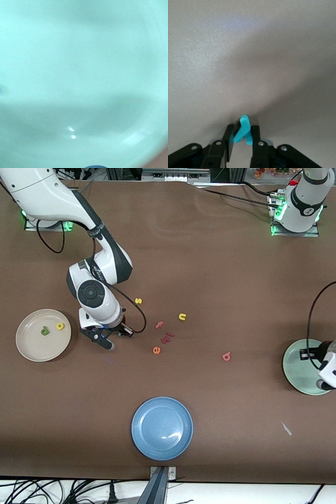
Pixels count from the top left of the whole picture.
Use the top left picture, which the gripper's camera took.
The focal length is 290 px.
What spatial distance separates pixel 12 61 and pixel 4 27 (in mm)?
26

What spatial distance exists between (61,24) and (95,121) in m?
0.084

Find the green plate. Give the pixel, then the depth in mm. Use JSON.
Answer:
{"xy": [161, 11], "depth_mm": 181}

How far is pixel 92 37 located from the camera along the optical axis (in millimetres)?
207

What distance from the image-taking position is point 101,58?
0.214m

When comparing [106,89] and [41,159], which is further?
[41,159]

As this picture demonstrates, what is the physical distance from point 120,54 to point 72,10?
0.047 metres

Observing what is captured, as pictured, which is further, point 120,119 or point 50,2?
point 120,119

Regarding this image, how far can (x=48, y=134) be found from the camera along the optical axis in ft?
0.803

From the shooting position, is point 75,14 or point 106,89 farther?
point 106,89

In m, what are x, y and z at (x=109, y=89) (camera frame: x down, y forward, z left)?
(0.005, 0.224, -0.021)

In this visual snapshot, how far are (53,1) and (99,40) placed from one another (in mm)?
42

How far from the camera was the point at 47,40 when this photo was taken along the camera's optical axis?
0.689ft

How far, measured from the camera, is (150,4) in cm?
18.1

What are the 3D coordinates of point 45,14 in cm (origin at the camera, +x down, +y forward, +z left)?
(-4.9, 20.1, 2.6)

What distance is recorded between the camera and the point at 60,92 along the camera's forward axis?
22.8 centimetres

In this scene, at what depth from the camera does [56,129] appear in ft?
0.796

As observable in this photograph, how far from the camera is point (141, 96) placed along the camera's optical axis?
0.720 feet
